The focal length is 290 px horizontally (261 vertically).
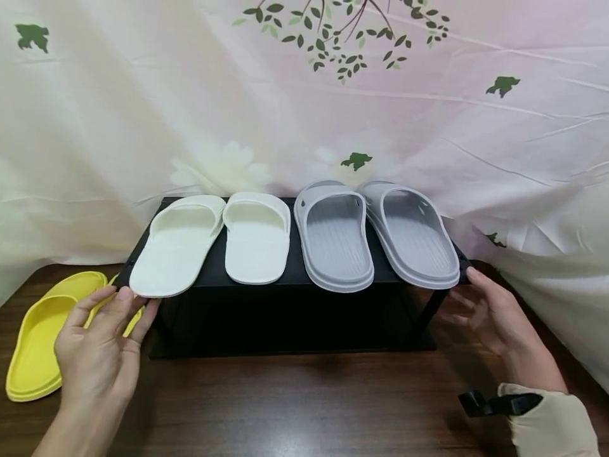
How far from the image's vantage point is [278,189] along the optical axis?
1.766 ft

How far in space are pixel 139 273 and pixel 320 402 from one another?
313 mm

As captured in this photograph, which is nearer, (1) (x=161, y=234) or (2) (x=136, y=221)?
(1) (x=161, y=234)

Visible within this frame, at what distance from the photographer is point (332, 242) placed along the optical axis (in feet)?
1.347

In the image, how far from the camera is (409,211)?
19.45 inches

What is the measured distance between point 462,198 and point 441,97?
7.45 inches

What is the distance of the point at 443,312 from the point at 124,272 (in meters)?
0.470

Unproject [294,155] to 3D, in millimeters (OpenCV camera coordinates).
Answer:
(-18, -135, 488)

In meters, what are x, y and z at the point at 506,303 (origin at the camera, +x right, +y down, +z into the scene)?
(0.242, 0.100, 0.360)

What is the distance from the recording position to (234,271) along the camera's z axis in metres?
0.356

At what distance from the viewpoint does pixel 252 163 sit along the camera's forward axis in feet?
1.629

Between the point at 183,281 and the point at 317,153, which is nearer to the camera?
the point at 183,281

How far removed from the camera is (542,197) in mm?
473

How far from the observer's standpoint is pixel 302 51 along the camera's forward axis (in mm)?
358

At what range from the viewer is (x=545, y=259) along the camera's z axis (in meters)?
0.488

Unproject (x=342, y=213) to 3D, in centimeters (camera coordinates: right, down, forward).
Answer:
(6.2, -2.7, 48.3)

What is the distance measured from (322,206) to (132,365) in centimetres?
35.3

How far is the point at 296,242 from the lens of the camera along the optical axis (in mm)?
424

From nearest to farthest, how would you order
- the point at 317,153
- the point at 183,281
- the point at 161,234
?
1. the point at 183,281
2. the point at 161,234
3. the point at 317,153

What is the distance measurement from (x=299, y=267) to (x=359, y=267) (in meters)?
0.076

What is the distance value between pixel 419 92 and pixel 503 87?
117 mm

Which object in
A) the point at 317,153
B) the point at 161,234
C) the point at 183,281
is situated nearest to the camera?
the point at 183,281
